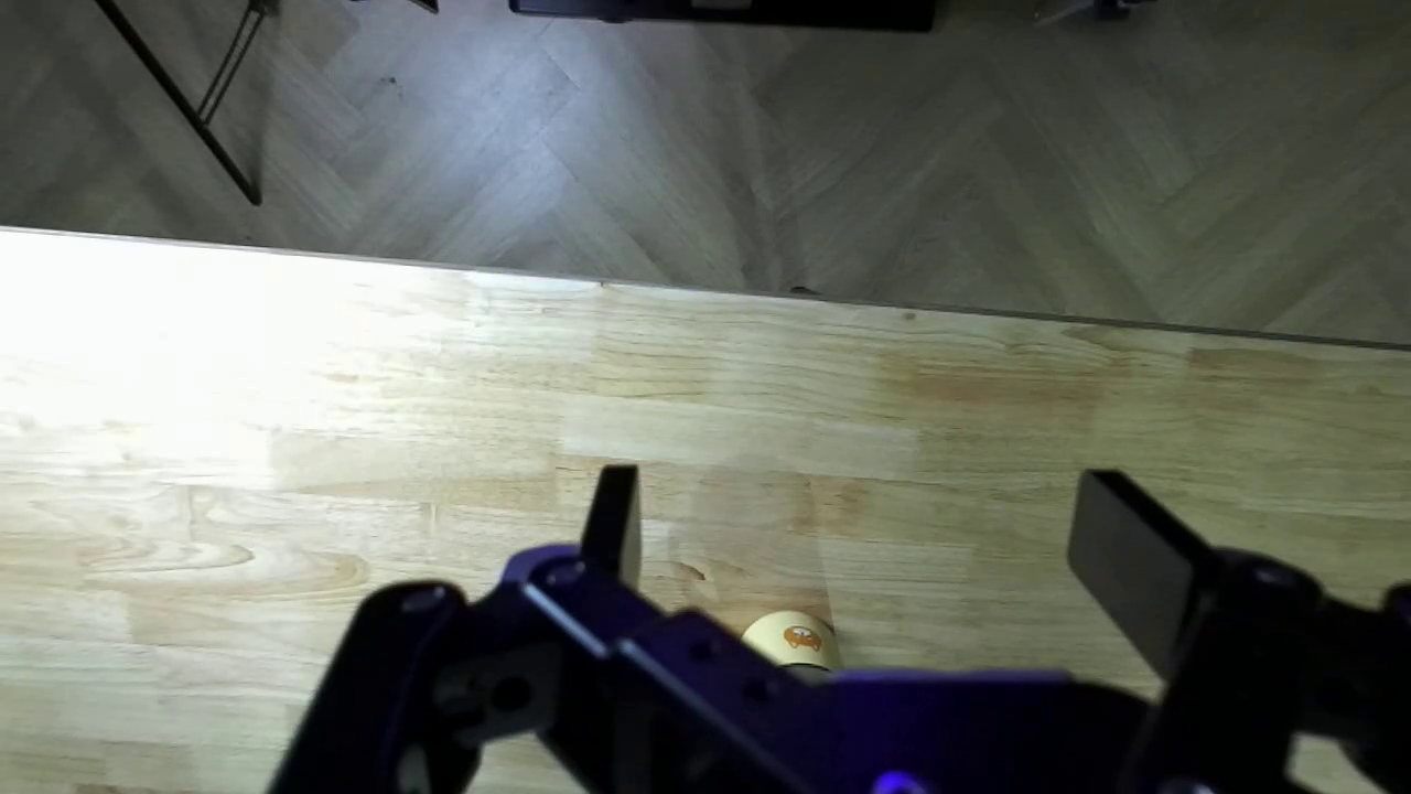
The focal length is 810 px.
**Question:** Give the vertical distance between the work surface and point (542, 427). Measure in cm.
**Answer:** 0.0 centimeters

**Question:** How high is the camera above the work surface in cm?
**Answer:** 59.8 centimeters

